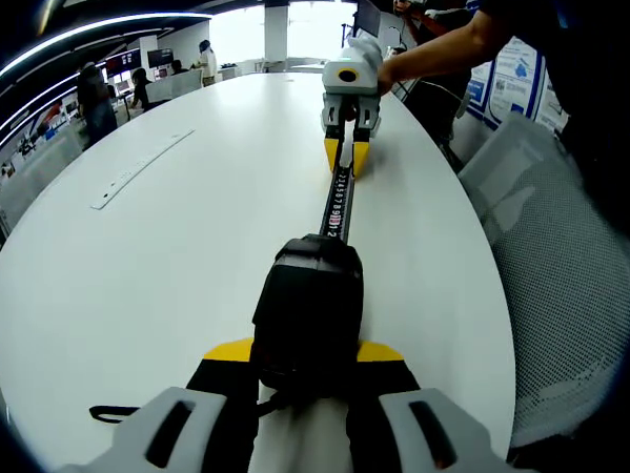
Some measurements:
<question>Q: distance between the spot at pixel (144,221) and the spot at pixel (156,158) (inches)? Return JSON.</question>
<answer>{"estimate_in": 8.3}</answer>
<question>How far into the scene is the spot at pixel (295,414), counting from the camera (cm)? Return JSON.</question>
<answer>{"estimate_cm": 11.1}</answer>
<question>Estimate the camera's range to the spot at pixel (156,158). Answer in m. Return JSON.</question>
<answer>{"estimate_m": 0.342}</answer>
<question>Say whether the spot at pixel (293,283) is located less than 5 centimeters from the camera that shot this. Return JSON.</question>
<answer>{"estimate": false}</answer>
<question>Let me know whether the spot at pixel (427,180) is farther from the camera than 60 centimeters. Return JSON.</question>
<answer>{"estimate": false}</answer>
